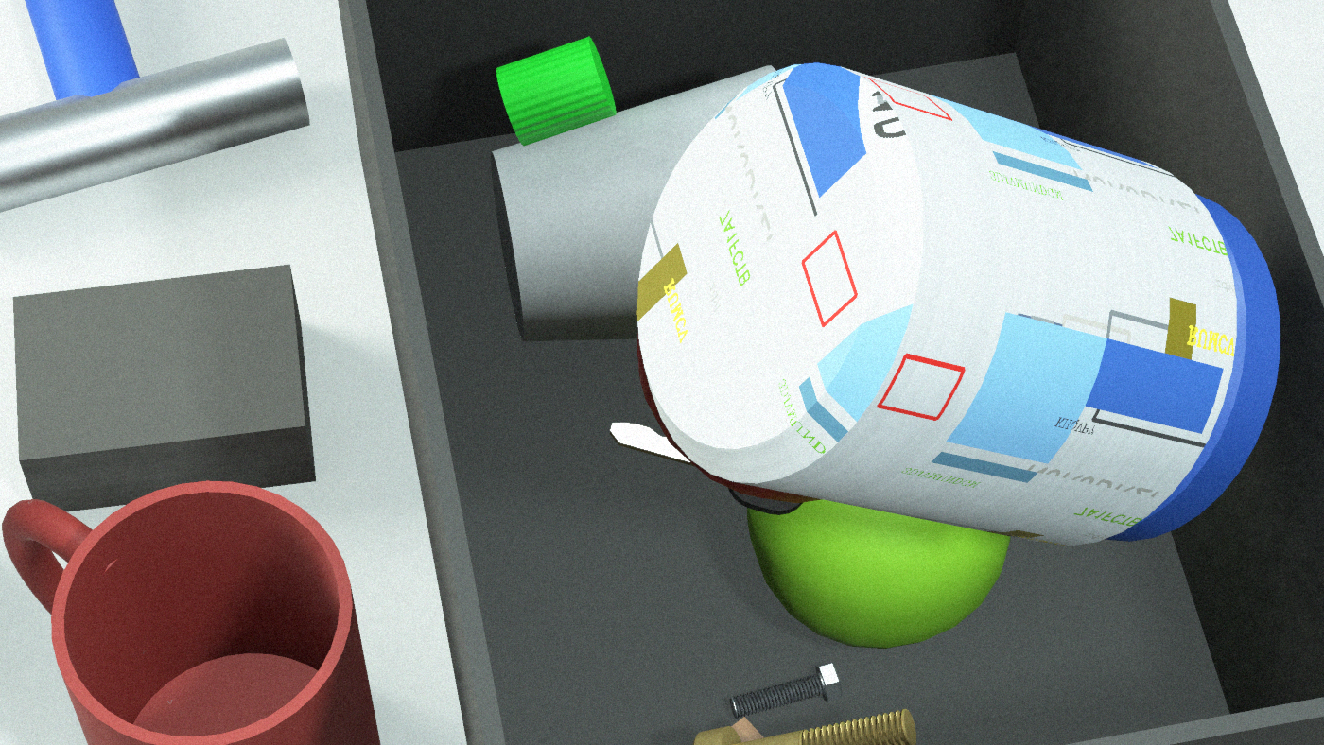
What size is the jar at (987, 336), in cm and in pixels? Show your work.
Actual span ~ 13.7 cm
Endpoints: (649, 231), (1263, 423)
Apparent span = sqrt((1263 - 649)**2 + (423 - 231)**2) = 643 px
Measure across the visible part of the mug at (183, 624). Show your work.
Actual span ~ 7.0 cm
Endpoints: (52, 638), (354, 606)
Apparent span = sqrt((354 - 52)**2 + (638 - 606)**2) = 304 px
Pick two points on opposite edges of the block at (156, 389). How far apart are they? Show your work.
Actual span ~ 7.7 cm
Endpoints: (17, 406), (305, 373)
Apparent span = sqrt((305 - 17)**2 + (406 - 373)**2) = 290 px
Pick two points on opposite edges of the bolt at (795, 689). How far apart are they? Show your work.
Actual span ~ 2.9 cm
Endpoints: (731, 706), (839, 679)
Apparent span = sqrt((839 - 731)**2 + (706 - 679)**2) = 111 px
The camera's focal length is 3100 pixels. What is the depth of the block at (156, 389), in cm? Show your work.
Distance from the camera = focal length * actual span / apparent span = 3100 * 7.7 / 290 = 82.3 cm
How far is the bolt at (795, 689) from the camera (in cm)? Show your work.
Distance from the camera = focal length * actual span / apparent span = 3100 * 2.9 / 111 = 81.0 cm
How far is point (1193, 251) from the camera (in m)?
0.65
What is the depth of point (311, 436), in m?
0.85
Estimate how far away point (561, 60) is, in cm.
81.8
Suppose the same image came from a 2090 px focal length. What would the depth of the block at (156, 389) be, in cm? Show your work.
Distance from the camera = focal length * actual span / apparent span = 2090 * 7.7 / 290 = 55.5 cm
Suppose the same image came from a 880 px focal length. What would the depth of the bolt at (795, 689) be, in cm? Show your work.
Distance from the camera = focal length * actual span / apparent span = 880 * 2.9 / 111 = 23.0 cm
